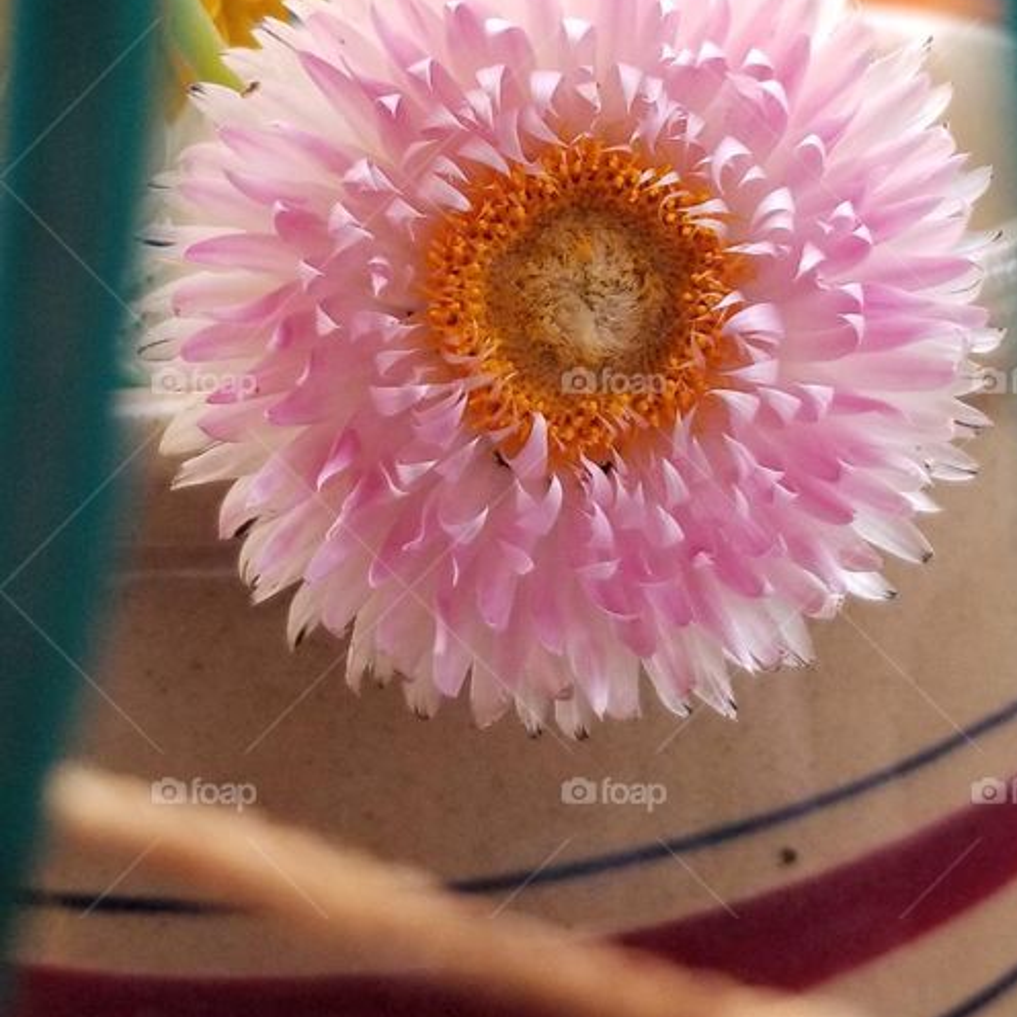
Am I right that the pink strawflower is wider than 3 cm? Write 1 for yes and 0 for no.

1

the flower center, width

2.1 cm

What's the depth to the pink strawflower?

23.7 cm

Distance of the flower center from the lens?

23.7 cm

